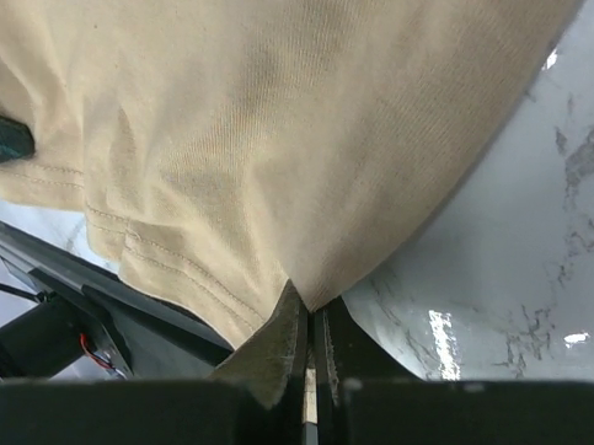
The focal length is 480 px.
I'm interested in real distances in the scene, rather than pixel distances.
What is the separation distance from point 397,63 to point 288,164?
43 mm

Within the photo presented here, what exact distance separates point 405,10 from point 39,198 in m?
0.207

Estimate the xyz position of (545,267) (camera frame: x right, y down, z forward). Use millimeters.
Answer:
(49, 9, 93)

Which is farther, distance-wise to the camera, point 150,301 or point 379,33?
point 150,301

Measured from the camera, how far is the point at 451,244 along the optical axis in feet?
0.351

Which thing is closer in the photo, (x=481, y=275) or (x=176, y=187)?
(x=481, y=275)

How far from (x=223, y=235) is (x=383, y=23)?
90mm

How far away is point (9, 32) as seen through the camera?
19.8 cm

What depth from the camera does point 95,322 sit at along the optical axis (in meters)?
0.396

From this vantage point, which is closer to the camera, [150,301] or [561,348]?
[561,348]

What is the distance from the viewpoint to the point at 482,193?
0.310ft

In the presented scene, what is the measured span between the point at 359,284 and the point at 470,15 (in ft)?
0.270

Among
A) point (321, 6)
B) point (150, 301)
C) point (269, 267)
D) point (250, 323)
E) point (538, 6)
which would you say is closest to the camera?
point (538, 6)

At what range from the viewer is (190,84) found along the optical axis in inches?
5.37

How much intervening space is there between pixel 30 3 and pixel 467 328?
191 mm

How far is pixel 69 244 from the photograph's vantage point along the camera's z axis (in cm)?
36.4

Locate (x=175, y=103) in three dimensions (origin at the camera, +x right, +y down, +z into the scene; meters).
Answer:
(-0.036, -0.036, 0.146)

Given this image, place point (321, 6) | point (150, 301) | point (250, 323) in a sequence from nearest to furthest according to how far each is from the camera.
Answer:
point (321, 6) < point (250, 323) < point (150, 301)

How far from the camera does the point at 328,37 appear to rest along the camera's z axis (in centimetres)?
9.8

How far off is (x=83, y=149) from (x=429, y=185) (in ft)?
0.521

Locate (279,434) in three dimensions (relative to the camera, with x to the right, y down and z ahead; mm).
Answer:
(-2, 21, 47)

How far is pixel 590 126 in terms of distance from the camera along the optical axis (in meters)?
0.074

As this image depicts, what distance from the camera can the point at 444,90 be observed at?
85 mm
